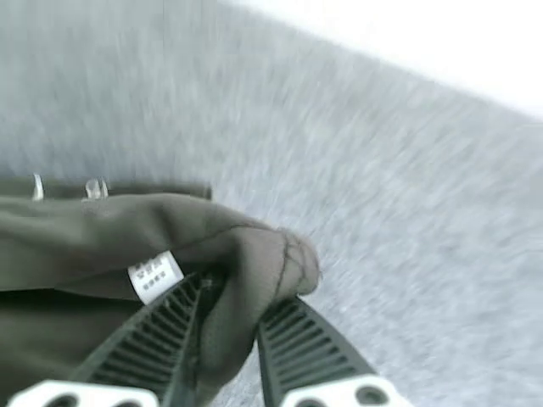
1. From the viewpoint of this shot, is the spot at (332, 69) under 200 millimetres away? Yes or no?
no
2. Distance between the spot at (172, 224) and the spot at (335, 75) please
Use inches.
Estimated: 10.1 inches.
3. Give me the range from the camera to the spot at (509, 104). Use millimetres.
Roughly 354 millimetres.
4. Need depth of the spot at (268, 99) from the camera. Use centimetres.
32.0 centimetres, roughly.
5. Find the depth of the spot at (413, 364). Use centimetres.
25.1 centimetres or so.
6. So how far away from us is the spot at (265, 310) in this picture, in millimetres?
Depth: 111 millimetres.
